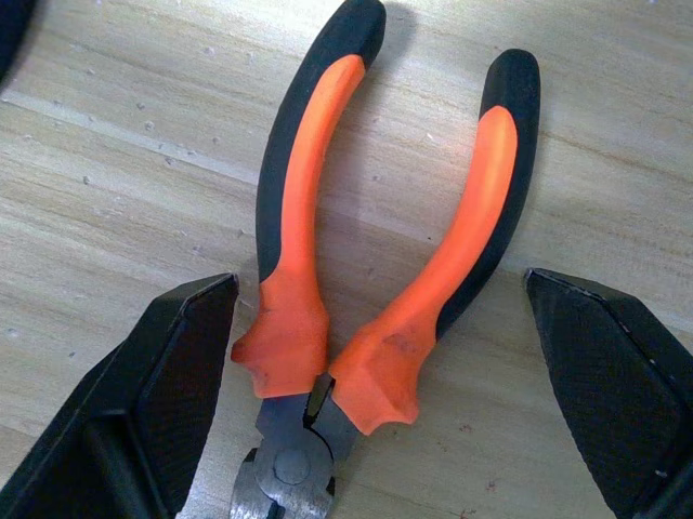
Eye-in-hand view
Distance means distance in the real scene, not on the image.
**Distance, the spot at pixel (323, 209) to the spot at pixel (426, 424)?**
The distance is about 5.9 cm.

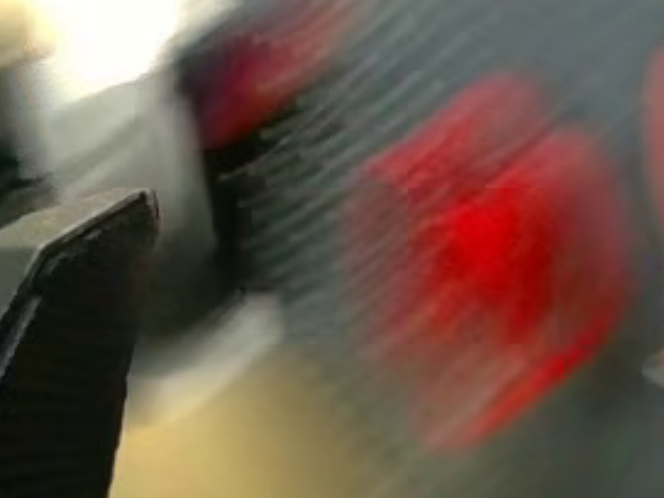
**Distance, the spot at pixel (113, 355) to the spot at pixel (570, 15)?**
The distance is about 23.9 cm.

